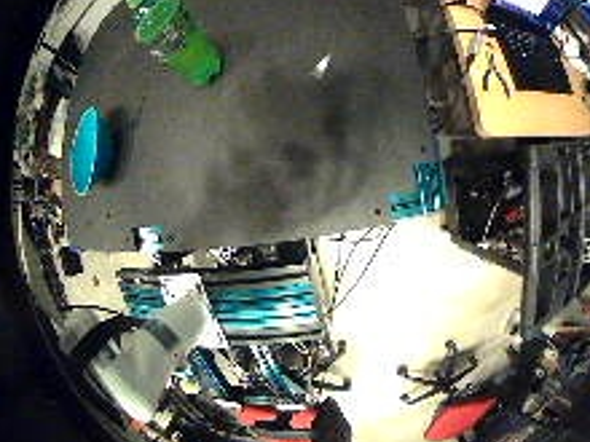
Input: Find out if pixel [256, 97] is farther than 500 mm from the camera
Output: No
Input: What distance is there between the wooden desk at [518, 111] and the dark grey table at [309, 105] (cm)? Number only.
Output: 49.2
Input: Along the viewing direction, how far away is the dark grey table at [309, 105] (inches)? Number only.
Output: 11.4
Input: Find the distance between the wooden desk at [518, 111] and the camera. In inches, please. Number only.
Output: 8.5
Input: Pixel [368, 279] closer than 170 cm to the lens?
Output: Yes
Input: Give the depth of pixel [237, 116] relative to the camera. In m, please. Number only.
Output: 0.312
